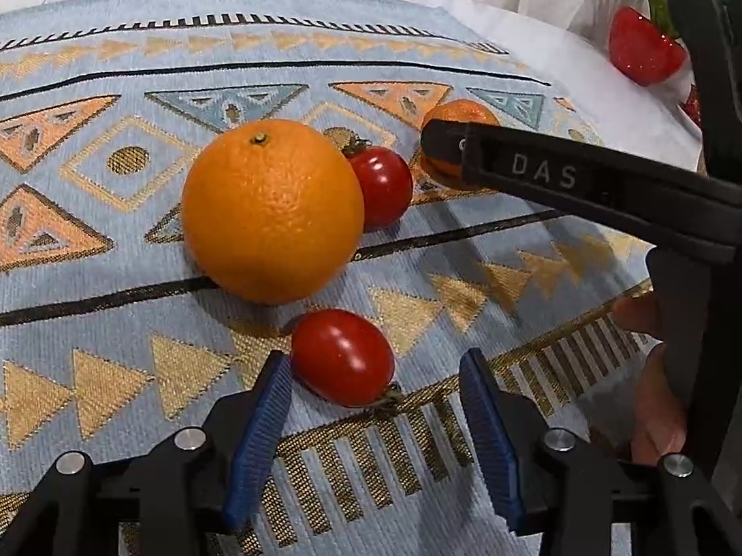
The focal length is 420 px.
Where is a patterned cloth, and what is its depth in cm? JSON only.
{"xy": [34, 351], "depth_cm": 10.0}
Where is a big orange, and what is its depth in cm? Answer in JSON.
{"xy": [272, 211], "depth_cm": 10.9}
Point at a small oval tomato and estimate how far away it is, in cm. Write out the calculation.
Position in the image: (342, 357)
Edge pixels: (336, 308), (348, 408)
Span in pixels = √((348 − 336)² + (408 − 308)²) = 101 px
True span ≈ 3.0 cm
Distance = focal length × true span / span in pixels = 420 × 3.0 / 101 = 12.5 cm
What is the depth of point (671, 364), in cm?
11.6
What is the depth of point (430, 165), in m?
0.213
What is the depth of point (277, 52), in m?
0.228
